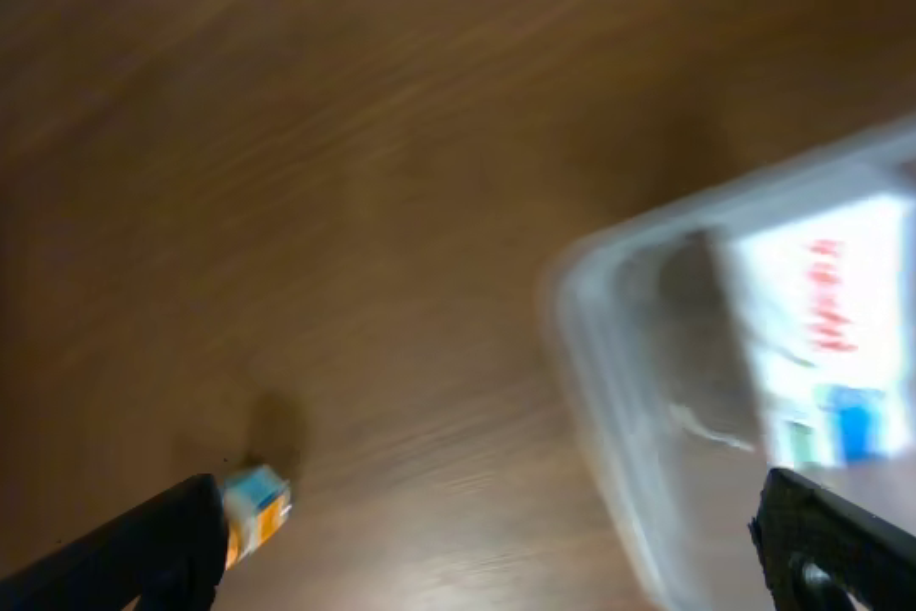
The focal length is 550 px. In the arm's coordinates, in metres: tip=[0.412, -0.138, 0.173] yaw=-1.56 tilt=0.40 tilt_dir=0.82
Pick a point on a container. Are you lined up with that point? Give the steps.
Container: pixel (655, 330)
Where the gripper would land: (603, 311)
Offset right in the image ≈ 0.025 m
Offset up in the image ≈ -0.007 m
Image right, in the arm's axes = (cos(yaw), sin(yaw)) = (cos(-1.56), sin(-1.56)) = (0.011, -1.000)
Image up, in the arm's axes = (-sin(yaw), cos(yaw)) = (1.000, 0.011)
Move = offset right × image right + offset up × image up = 0.025 × (0.011, -1.000) + (-0.007) × (1.000, 0.011) = (-0.007, -0.025) m
New position = tip + move = (0.412, -0.138) + (-0.007, -0.025) = (0.405, -0.163) m
Distance to move = √((-0.007)² + (-0.025)²) = 0.026 m
Lined up (within 0.02 m)? 0.026 ≥ 0.02, so no
